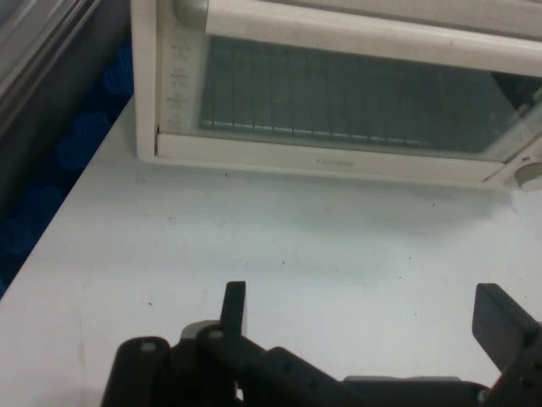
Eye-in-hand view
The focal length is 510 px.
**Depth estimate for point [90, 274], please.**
53.2 cm

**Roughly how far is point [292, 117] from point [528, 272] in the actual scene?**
35.4 cm

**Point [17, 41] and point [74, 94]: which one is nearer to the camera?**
point [17, 41]

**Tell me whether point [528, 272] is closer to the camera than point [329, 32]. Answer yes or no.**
no

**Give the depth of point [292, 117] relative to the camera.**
57.4 cm

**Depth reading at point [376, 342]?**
56.3 cm

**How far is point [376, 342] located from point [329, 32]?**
36.1 cm

